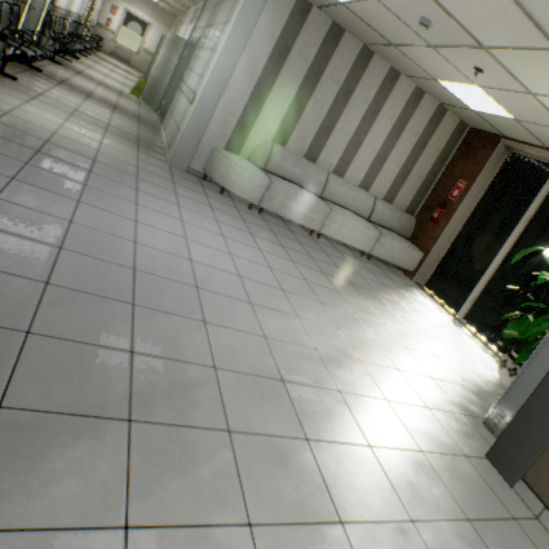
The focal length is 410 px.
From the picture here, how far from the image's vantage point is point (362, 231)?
745 centimetres

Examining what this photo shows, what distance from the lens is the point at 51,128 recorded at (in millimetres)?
5491

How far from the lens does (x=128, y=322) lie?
271cm

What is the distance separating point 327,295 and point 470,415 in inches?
77.5

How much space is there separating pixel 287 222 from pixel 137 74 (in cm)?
1642

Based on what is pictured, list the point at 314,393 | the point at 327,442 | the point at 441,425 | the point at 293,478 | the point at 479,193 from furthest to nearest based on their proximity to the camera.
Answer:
the point at 479,193 > the point at 441,425 > the point at 314,393 > the point at 327,442 > the point at 293,478

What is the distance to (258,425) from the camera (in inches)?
95.1

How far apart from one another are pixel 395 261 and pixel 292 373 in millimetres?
5551

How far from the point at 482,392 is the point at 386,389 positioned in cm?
176

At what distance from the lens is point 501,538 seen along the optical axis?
250 centimetres

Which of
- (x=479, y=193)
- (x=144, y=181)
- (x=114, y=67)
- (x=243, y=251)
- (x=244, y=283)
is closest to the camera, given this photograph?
(x=244, y=283)

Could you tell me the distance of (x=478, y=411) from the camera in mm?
4000

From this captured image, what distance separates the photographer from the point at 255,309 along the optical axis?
368cm

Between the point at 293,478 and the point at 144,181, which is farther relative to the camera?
the point at 144,181

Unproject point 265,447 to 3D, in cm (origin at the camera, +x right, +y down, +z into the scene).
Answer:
(-3, 91, 229)

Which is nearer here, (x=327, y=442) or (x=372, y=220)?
(x=327, y=442)

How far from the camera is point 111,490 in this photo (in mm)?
1741

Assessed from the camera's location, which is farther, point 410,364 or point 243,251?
point 243,251

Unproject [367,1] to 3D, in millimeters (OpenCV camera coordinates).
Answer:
(1169, -3419, 4822)

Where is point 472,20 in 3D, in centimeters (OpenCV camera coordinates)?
(197, -254, 373)

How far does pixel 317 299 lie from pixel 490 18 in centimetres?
329

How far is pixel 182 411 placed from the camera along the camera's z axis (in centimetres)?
226

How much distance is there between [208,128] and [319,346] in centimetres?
458
